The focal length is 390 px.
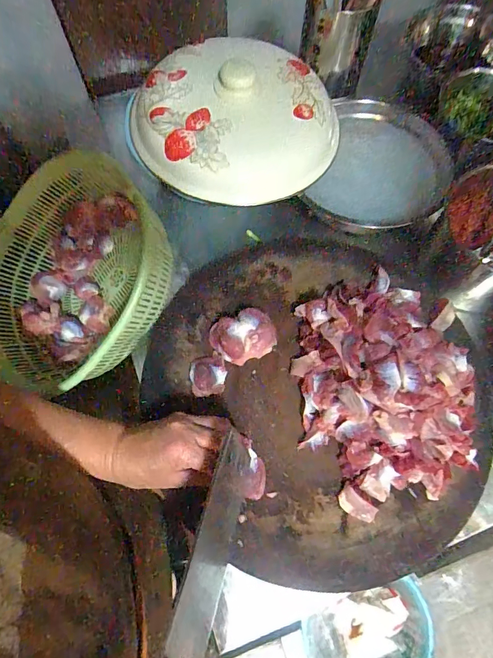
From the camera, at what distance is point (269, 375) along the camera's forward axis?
0.45 m

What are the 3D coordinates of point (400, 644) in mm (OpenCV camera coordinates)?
(337, 693, 855)

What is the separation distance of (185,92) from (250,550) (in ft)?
1.75

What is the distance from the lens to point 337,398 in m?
0.40

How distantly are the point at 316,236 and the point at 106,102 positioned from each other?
37.3 cm

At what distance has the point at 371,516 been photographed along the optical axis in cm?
38.9

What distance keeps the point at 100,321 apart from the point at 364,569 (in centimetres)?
41.8

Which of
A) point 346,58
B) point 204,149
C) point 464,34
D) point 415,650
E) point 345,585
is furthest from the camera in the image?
point 415,650

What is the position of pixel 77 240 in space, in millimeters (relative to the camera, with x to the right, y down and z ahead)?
(-238, -124, 550)

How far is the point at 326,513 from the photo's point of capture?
39.7 centimetres

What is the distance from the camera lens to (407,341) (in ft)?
1.26

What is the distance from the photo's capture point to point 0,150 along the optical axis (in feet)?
2.16

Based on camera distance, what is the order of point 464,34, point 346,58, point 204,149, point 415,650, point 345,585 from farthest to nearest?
point 415,650 → point 464,34 → point 346,58 → point 204,149 → point 345,585

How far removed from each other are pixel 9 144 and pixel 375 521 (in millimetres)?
776

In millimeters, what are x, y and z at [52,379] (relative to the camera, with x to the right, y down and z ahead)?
(-230, 60, 460)

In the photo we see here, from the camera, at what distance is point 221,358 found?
45.2 centimetres

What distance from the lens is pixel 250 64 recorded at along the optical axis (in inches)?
18.68

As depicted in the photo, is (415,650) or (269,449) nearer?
(269,449)

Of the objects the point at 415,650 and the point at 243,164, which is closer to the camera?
the point at 243,164

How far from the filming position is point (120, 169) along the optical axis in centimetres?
51.3

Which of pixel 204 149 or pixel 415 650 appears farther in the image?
pixel 415 650

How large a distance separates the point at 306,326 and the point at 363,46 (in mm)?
448

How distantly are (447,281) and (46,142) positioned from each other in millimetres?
662
